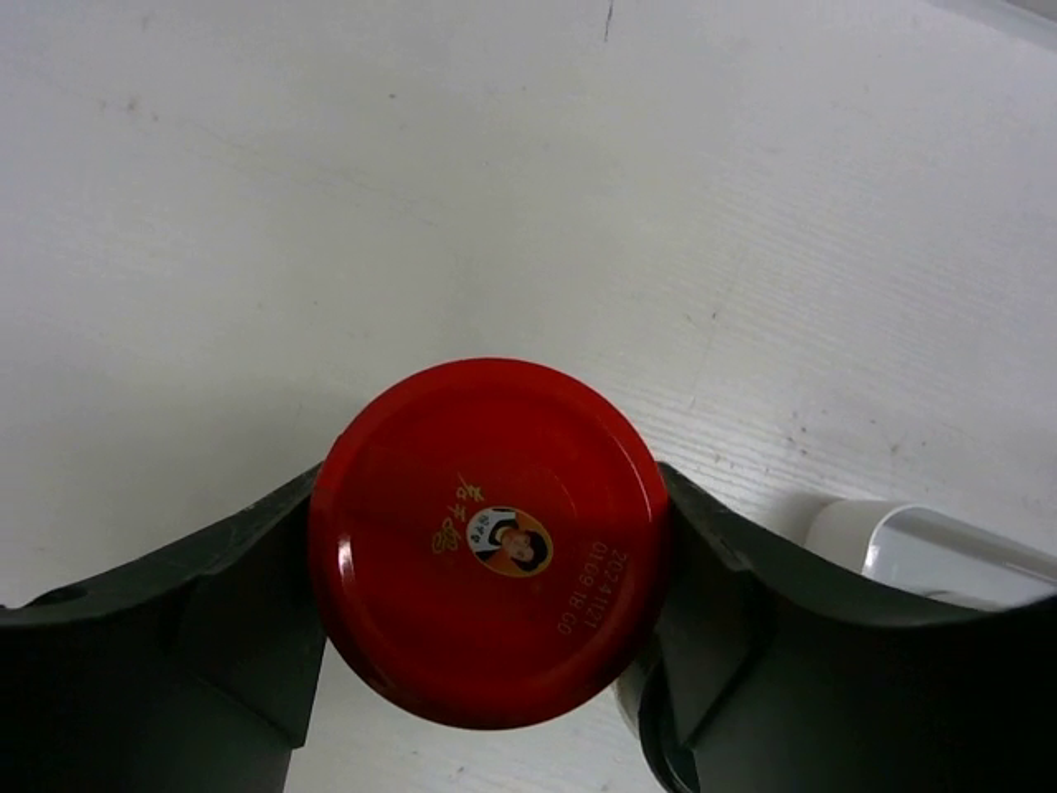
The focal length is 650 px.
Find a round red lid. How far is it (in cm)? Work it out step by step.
Location: (489, 527)
Opposite edges: (488, 359), (488, 727)
Apparent size = 727 − 359 = 368 px
Real size ≈ 6.4 cm
Distance = focal length × real size ÷ apparent size = 650 × 6.4 ÷ 368 = 11.3 cm
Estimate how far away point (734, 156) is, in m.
0.271
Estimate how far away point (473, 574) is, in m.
0.112
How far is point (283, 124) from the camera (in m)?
0.258
